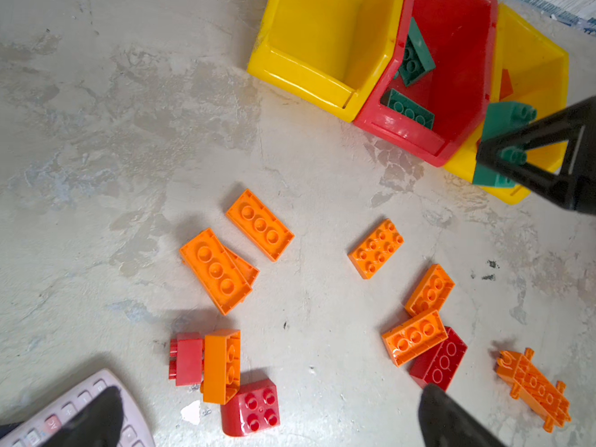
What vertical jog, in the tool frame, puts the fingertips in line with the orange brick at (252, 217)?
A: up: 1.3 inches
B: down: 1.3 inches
B: down: 1.3 inches
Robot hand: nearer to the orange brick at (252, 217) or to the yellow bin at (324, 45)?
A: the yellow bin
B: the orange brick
B: the orange brick
